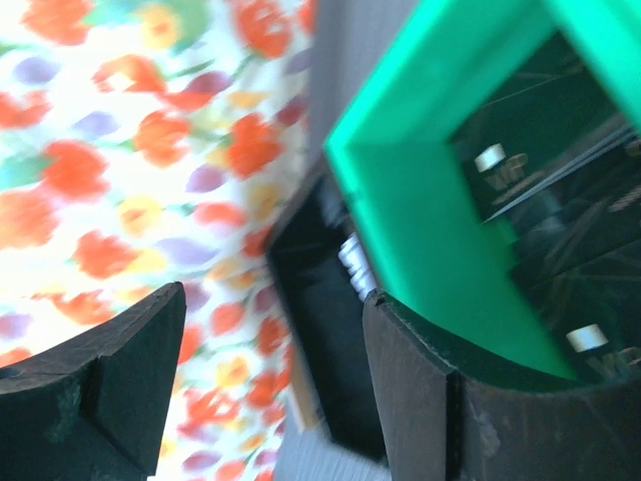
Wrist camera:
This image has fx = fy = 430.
Please tell me the depth of the point at (104, 248) as seen from the camera. Give it in millimetres. A rough figure will do.
248 millimeters
Give the 3D distance separating the point at (362, 348) and the point at (245, 85). Give it in millimetres. A rough figure will do.
190 millimeters
Distance to the point at (245, 85) exceeds distance to the point at (17, 413) by how much (millimetres)? A rough figure will do.
217 millimeters
Check: the point at (418, 132) nearer than 100 millimeters to camera? Answer yes or no.
no
Range to the point at (442, 359) (millimetres)? A rough figure will do.
87 millimeters
